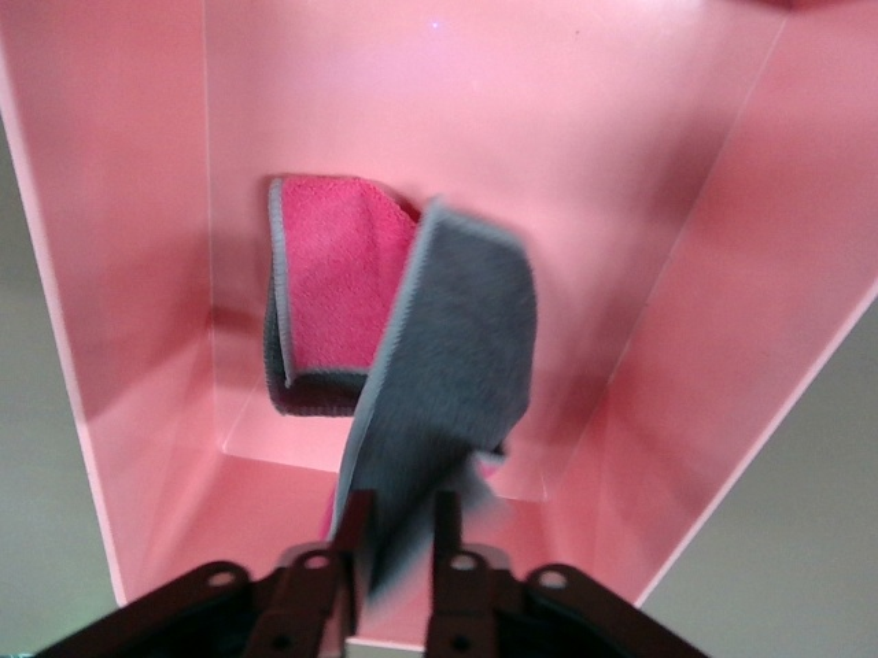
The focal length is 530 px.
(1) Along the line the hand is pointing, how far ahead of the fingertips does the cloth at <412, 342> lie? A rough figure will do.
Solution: 0.03 meters
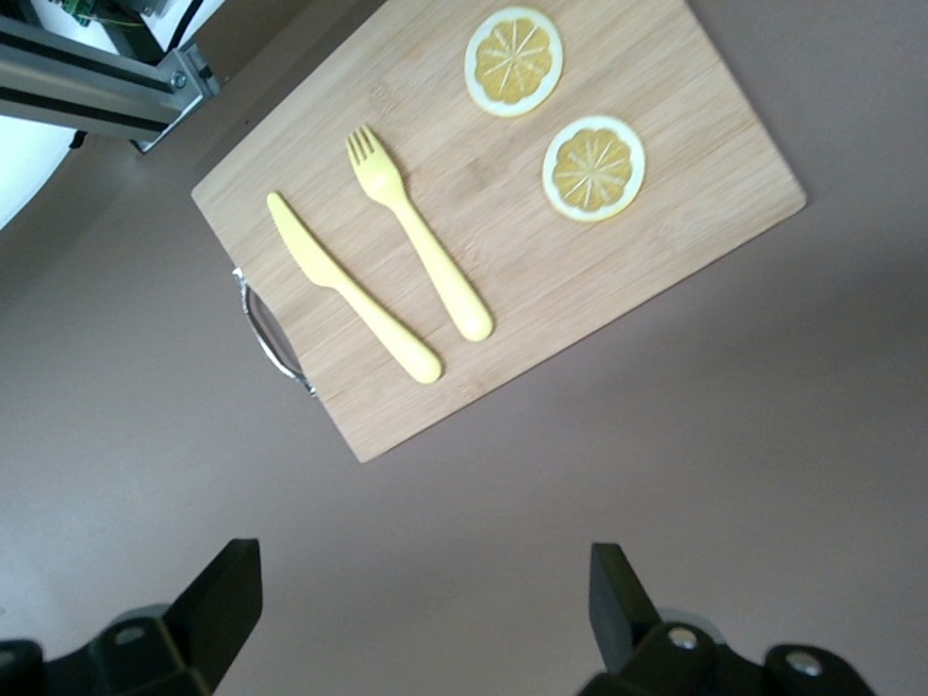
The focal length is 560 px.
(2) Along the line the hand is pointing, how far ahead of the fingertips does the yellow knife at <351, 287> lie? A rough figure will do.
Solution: 0.23 meters
